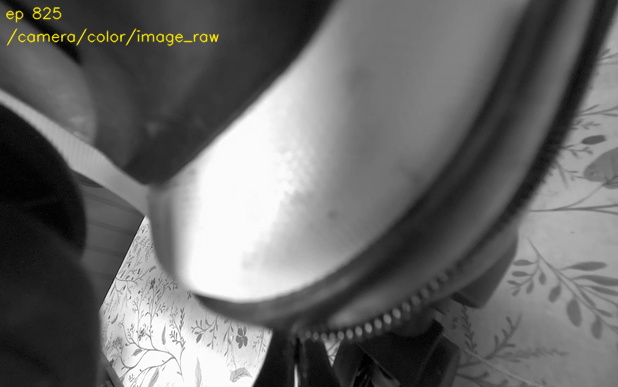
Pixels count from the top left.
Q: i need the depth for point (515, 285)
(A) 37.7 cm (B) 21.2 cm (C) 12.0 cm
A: (C) 12.0 cm
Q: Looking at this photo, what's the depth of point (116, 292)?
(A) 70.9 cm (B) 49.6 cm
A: (B) 49.6 cm
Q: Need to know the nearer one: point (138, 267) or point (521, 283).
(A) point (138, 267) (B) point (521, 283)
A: (B) point (521, 283)
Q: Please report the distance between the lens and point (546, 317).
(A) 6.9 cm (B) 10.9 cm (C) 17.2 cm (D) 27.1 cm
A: (B) 10.9 cm
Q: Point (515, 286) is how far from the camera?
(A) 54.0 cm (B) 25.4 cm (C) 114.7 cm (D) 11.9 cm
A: (D) 11.9 cm
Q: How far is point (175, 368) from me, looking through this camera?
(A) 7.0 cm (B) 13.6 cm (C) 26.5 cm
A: (C) 26.5 cm
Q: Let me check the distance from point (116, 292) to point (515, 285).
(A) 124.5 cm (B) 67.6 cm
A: (B) 67.6 cm
